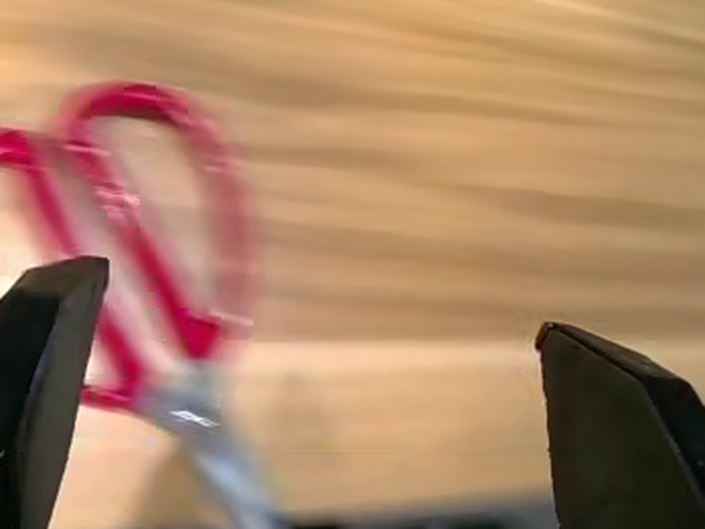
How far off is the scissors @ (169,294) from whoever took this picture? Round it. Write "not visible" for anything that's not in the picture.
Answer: That's 0.22 meters.
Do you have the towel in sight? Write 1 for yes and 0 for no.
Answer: 0
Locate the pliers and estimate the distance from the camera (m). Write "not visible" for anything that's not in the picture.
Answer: not visible
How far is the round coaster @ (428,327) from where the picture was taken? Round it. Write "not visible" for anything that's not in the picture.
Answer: not visible
